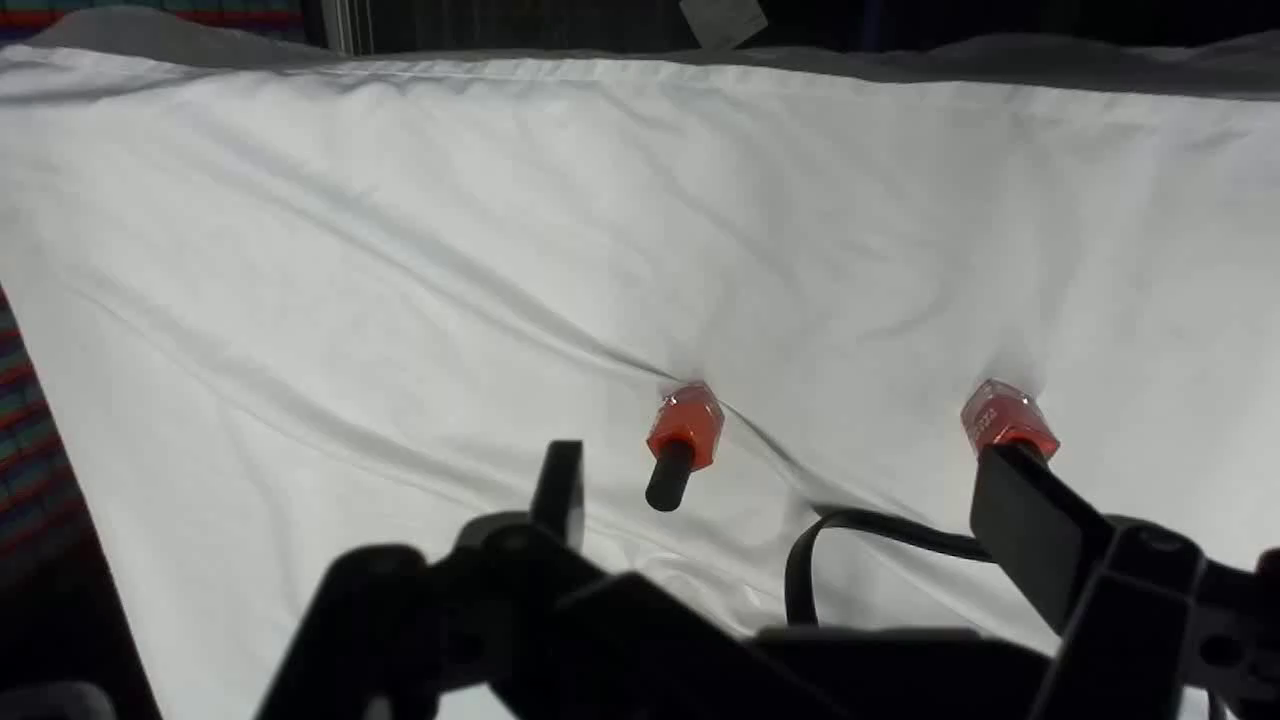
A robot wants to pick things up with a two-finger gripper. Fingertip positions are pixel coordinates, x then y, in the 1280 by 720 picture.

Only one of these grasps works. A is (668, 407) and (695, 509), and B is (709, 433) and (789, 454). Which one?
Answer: A

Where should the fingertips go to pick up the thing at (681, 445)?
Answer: [[639, 441], [715, 464]]

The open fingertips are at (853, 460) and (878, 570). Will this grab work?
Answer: No

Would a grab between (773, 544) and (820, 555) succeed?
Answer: Yes

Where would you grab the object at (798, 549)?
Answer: [[763, 539], [861, 538]]

